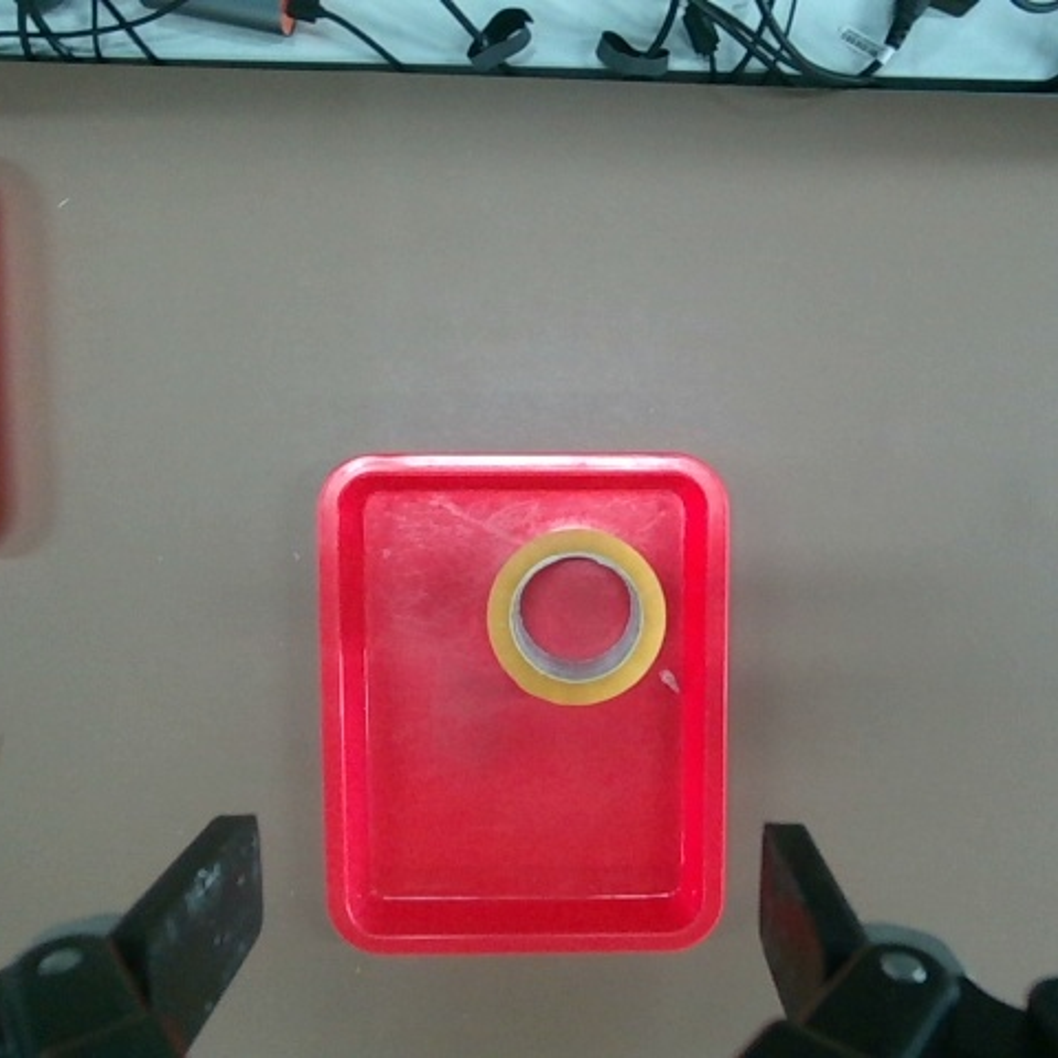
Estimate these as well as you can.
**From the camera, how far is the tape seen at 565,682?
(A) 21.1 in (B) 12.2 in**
(A) 21.1 in

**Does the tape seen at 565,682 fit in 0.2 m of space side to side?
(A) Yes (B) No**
(A) Yes

